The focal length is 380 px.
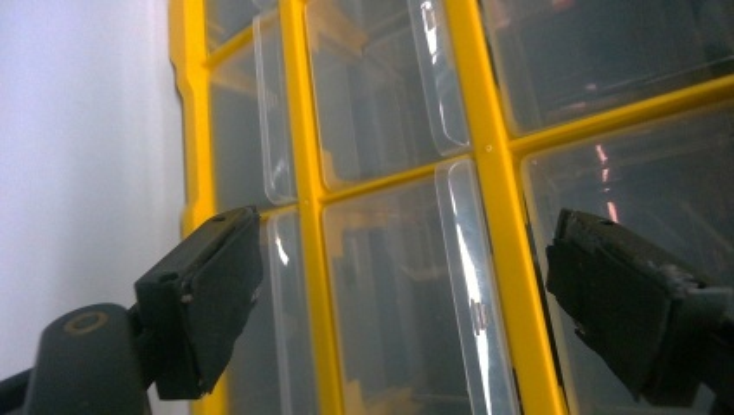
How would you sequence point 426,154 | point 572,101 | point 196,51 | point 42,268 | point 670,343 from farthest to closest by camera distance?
1. point 196,51
2. point 42,268
3. point 426,154
4. point 572,101
5. point 670,343

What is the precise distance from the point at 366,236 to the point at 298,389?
0.272 feet

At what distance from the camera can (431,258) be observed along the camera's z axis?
0.16 m

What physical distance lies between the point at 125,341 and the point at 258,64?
0.628ft

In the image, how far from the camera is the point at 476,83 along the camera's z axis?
0.15 meters

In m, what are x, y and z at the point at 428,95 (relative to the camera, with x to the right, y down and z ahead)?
(0.026, -0.046, 0.157)

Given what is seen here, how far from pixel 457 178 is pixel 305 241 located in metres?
0.09

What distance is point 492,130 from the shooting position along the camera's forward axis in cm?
14.7

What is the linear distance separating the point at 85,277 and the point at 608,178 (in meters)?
0.26

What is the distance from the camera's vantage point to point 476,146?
0.489 feet

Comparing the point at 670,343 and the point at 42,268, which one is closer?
the point at 670,343

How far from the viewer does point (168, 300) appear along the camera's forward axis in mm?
64

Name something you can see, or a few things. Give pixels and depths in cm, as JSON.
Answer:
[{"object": "yellow divider", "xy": [506, 260], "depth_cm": 13.9}]

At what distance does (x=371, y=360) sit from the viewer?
17.4 centimetres

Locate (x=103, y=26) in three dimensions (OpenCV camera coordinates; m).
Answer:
(-0.170, -0.116, 0.241)

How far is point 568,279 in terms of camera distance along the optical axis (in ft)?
0.28

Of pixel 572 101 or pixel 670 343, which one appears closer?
pixel 670 343

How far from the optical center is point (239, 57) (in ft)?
0.81
